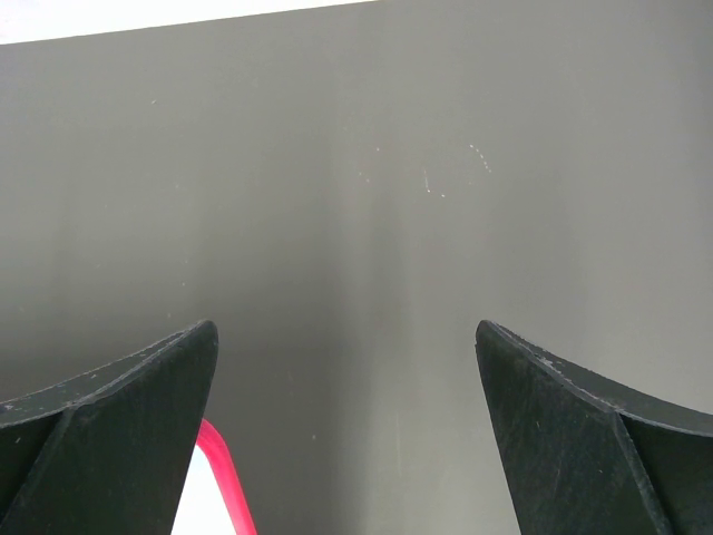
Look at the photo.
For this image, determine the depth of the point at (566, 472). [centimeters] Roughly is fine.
about 9 cm
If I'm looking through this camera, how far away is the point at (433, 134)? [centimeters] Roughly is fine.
about 36 cm
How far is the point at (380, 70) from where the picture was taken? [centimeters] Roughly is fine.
about 38 cm
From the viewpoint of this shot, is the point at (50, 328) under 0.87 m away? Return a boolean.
true
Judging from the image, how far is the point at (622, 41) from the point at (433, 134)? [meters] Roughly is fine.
about 0.18 m
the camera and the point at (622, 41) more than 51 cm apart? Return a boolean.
false
